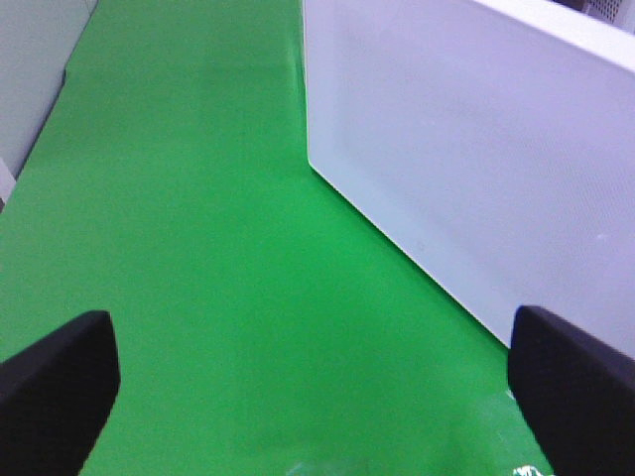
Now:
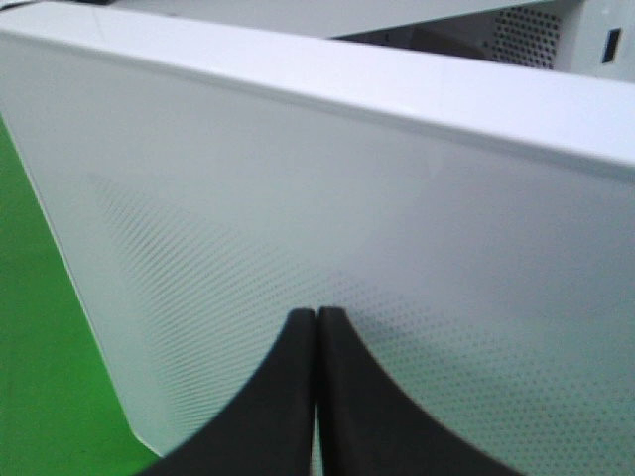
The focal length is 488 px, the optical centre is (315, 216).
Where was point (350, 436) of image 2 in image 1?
on the gripper
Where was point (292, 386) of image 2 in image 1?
on the gripper
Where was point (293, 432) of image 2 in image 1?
on the gripper
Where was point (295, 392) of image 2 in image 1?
on the gripper
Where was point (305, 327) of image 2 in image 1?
on the gripper
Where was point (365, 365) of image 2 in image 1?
on the gripper
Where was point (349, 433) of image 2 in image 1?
on the gripper
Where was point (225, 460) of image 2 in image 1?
on the gripper
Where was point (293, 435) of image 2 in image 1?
on the gripper
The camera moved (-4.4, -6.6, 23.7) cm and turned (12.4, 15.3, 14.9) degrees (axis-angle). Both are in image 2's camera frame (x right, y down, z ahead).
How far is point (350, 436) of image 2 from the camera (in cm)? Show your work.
Match in image 1: it moves with the camera, so can't triangulate
Depth ≈ 6.8 cm
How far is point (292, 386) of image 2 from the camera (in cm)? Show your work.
Match in image 1: it moves with the camera, so can't triangulate
Depth ≈ 8.2 cm
